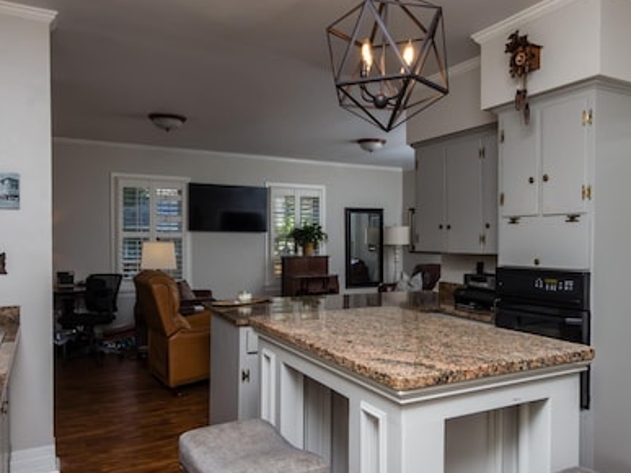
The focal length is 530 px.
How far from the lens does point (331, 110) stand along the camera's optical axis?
514 cm

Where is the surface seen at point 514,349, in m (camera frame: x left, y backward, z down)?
(-0.58, -1.52, 0.33)

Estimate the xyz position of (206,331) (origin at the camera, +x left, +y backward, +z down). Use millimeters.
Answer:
(970, -4760, 852)

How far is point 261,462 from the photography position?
153cm

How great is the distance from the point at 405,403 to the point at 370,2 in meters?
1.23

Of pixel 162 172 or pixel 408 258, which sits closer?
pixel 162 172

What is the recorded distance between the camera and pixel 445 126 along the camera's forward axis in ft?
12.9

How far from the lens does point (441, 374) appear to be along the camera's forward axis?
1291 mm

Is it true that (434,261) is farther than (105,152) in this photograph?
Yes

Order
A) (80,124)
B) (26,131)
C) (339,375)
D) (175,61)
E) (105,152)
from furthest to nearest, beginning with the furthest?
(105,152) > (80,124) > (175,61) > (26,131) > (339,375)

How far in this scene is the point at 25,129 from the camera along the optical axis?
2949 mm

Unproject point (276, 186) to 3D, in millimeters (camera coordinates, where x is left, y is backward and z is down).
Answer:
(595, -8177, -766)

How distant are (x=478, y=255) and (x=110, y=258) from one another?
499cm

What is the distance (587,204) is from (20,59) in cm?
312

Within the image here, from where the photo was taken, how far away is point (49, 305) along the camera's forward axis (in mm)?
3006

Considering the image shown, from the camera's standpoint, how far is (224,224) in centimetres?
761

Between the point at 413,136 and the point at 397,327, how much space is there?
2.72 m

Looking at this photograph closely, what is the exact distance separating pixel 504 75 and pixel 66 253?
5.77 m

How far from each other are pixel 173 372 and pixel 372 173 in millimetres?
5457

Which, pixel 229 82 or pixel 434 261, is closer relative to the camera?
pixel 229 82

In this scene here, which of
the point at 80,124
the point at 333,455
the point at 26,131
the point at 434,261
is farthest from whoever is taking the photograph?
the point at 434,261

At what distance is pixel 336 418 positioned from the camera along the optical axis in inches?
79.3

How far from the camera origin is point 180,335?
15.2ft
